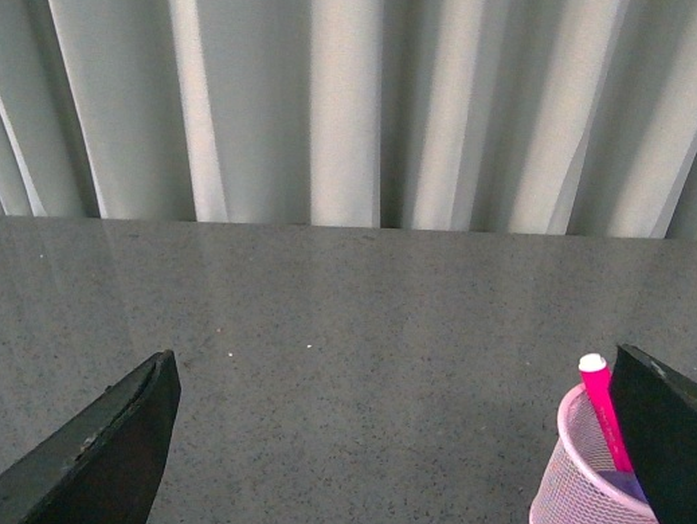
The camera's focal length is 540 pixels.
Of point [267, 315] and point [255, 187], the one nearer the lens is point [267, 315].
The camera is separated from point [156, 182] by 678 mm.
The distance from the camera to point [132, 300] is 537 mm.
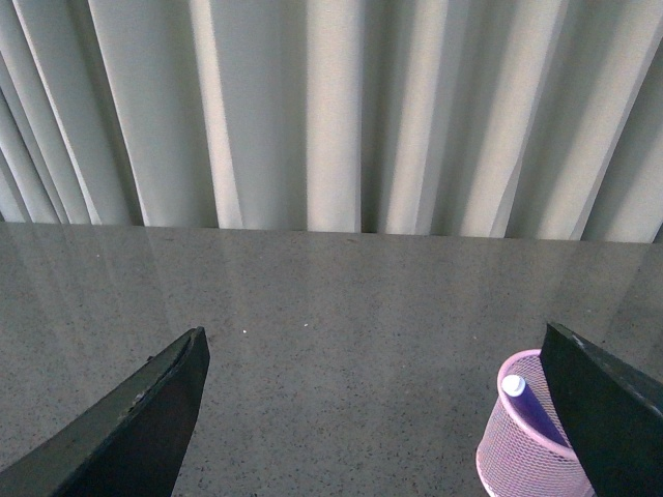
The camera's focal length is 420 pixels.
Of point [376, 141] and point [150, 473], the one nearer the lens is point [150, 473].
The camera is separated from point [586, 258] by 634 mm.
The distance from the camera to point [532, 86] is 533 mm.
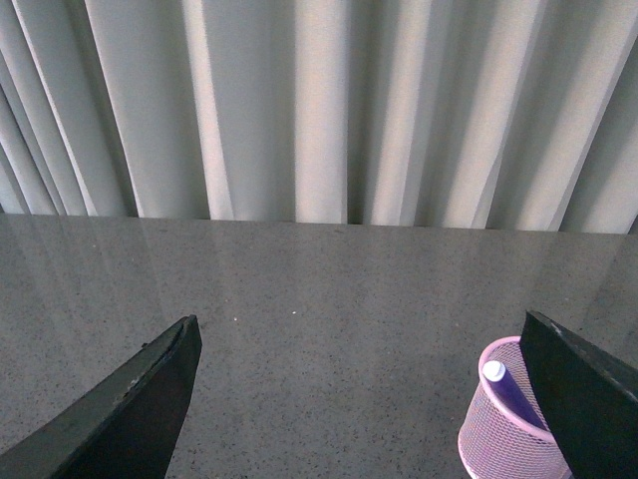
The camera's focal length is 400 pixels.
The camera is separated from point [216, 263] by 571 mm.
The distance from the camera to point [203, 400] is 377 mm.
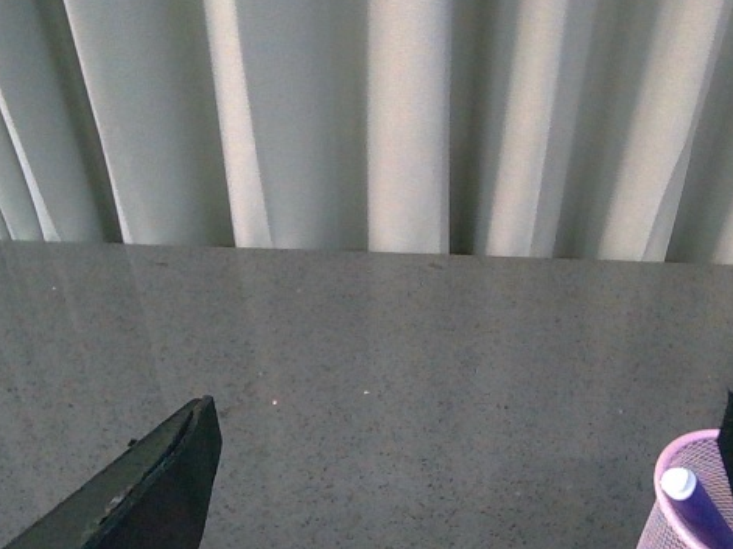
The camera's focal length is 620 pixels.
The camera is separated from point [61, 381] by 504 mm.
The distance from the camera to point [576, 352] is 526 mm.
